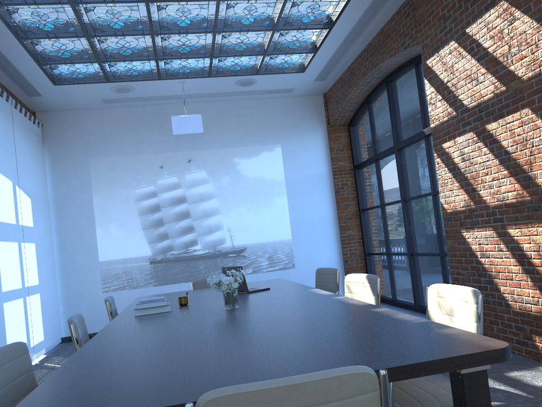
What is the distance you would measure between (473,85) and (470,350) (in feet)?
11.6

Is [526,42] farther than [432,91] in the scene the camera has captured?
No

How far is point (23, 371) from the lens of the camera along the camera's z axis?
2.43 m

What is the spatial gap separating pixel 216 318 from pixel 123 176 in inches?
226

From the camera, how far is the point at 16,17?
5063 millimetres

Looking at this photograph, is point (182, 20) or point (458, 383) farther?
point (182, 20)

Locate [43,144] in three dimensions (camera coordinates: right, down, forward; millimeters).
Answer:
(-3944, -1340, 8137)

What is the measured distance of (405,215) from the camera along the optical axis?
7129mm

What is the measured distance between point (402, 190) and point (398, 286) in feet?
5.47

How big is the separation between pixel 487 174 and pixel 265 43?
3544mm

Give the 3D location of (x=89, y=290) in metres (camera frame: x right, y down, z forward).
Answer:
(-3.14, 1.18, 8.12)

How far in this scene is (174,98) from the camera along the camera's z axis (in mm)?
8225

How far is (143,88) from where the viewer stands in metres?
7.61

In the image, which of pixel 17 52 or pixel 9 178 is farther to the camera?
pixel 9 178

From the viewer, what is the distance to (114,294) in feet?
26.8

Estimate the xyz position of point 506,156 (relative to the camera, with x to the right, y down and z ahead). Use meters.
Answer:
(2.10, -0.59, 4.18)

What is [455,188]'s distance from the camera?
16.4 ft

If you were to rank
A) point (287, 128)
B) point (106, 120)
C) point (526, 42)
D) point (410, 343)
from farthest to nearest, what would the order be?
point (287, 128) → point (106, 120) → point (526, 42) → point (410, 343)

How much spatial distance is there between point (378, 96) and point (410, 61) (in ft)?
4.46

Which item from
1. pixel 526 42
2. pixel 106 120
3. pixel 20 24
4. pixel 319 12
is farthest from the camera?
pixel 106 120

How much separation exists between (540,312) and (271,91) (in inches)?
234

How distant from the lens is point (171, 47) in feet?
20.5

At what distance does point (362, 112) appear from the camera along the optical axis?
8445mm
